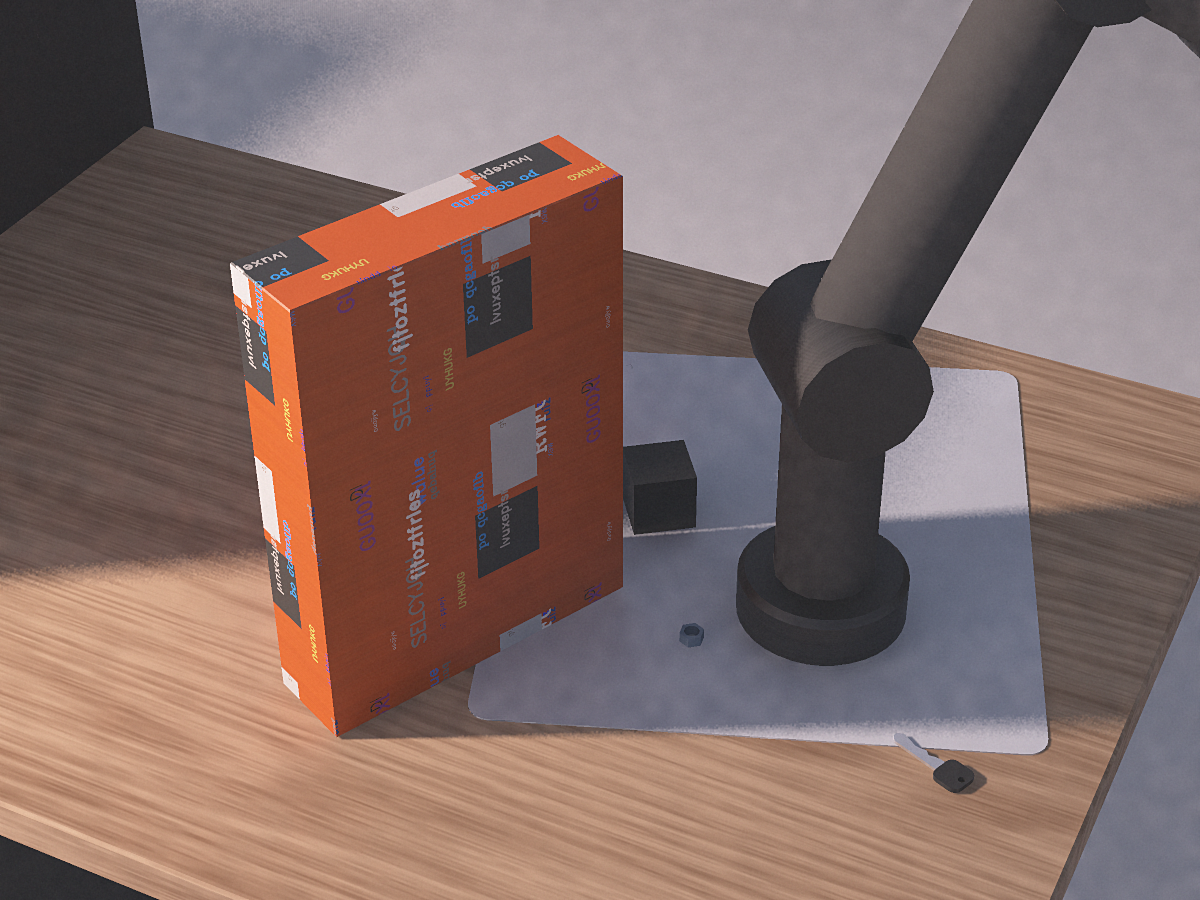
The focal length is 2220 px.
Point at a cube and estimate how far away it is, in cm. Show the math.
Position in the image: (659, 487)
Endpoints: (654, 443), (664, 530)
Size in the image = sqrt((664 - 654)^2 + (530 - 443)^2) = 88 px
Actual size ≈ 5.4 cm
Distance from the camera = focal length * actual size / size in the image = 2220 * 5.4 / 88 = 136.2 cm
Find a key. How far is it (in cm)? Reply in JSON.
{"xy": [941, 769], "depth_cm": 119.7}
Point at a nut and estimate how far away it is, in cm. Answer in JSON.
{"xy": [691, 631], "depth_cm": 128.7}
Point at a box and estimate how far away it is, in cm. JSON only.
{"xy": [438, 424], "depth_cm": 115.2}
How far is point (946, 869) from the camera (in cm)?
114.6
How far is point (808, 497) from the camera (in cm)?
121.8
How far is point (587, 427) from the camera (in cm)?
122.9
